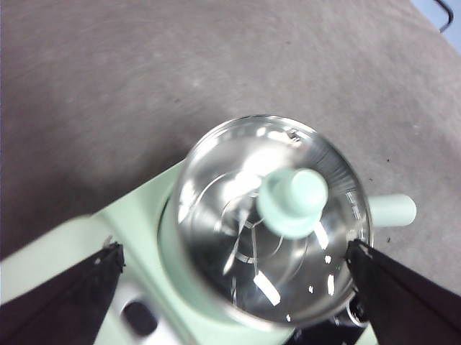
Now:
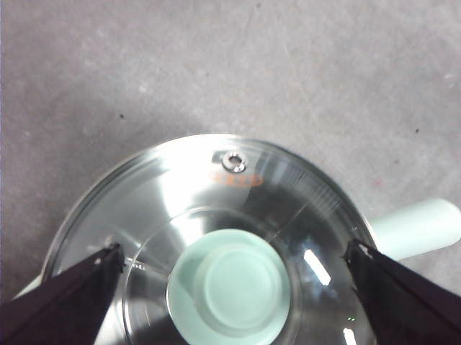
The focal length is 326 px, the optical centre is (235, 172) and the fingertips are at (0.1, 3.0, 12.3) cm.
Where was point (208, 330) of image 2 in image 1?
[279, 215]
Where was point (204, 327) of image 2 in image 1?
[277, 213]
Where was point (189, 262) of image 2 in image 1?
[271, 181]
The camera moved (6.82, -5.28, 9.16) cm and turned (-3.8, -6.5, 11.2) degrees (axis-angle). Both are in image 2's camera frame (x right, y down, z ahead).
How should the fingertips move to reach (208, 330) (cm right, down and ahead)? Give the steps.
In image 1: (279, 215)
Lens distortion: small
Without the rotation = (279, 215) rotated by (3.8, 6.5, -11.2) degrees = (322, 181)
Parallax in y = 181 - 330 = -149 px
Pixels from centre = 181 - 172 = 9 px
Depth = (focal length * move down - pixels from centre * move ahead) / parallax = (326 * (-5.28) - 9 * 9.16) / (-149) = (-1721.28 - 82.44) / (-149) = -1803.72 / (-149) = 12.1 cm
Right of the camera = (x - centre x) * depth / focal length = (208 - 235) * 12.1 / 326 = -1.0 cm
Down from the camera = (y - centre y) * depth / focal length = (330 - 172) * 12.1 / 326 = 5.9 cm
Offset = (right, down, depth) - fingertips = (-1.0, 5.9, 12.1) - (0.1, 3.0, 12.3) = (-1.1, 2.9, -0.2) cm
Between the fingers? no
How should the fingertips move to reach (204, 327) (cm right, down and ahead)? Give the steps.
In image 1: (277, 213)
Lens distortion: small
Without the rotation = (277, 213) rotated by (3.8, 6.5, -11.2) degrees = (320, 179)
Parallax in y = 179 - 327 = -148 px
Pixels from centre = 179 - 172 = 7 px
Depth = (focal length * move down - pixels from centre * move ahead) / parallax = (326 * (-5.28) - 7 * 9.16) / (-148) = (-1721.28 - 64.12) / (-148) = -1785.4 / (-148) = 12.1 cm
Right of the camera = (x - centre x) * depth / focal length = (204 - 235) * 12.1 / 326 = -1.2 cm
Down from the camera = (y - centre y) * depth / focal length = (327 - 172) * 12.1 / 326 = 5.8 cm
Offset = (right, down, depth) - fingertips = (-1.2, 5.8, 12.1) - (0.1, 3.0, 12.3) = (-1.3, 2.8, -0.2) cm
Between the fingers? no
